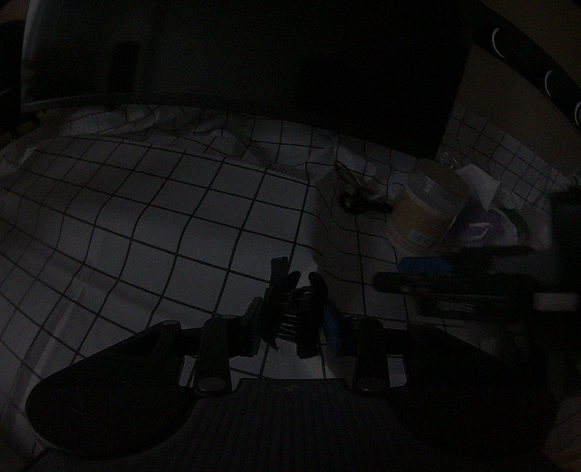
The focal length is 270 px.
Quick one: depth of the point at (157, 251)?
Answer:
218 mm.
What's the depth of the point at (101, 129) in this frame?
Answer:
346 mm.
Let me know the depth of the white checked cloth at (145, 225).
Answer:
222 mm.
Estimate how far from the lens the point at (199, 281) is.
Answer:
217 mm.
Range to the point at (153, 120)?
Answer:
339 mm.
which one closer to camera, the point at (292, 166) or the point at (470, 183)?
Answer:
The point at (470, 183).
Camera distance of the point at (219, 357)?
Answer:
73 mm.
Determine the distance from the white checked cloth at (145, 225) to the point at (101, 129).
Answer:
285 mm.
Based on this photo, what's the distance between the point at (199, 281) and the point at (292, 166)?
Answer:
235 mm.
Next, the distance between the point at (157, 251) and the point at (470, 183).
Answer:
373 mm.
